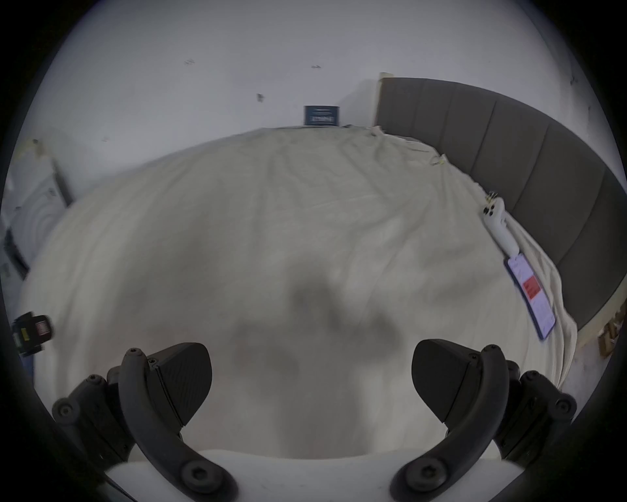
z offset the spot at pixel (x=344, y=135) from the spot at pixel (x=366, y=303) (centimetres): 41.1
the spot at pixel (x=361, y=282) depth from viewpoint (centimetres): 18.4
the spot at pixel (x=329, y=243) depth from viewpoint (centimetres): 22.0
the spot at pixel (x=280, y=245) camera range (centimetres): 21.5
